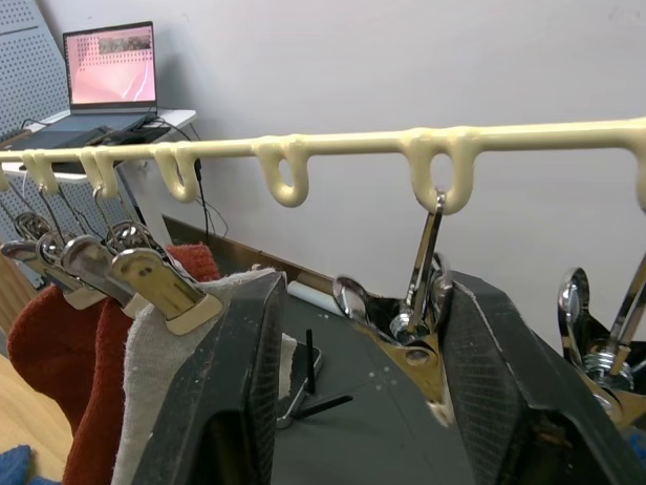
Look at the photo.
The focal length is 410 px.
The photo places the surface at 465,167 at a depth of eight centimetres.
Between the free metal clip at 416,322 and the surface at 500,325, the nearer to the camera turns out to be the surface at 500,325.
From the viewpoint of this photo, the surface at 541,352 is seven centimetres away.
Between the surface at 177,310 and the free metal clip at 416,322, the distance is seven centimetres.
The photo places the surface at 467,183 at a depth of eight centimetres.
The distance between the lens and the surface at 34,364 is nineteen centimetres.
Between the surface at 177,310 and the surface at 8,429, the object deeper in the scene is the surface at 8,429.
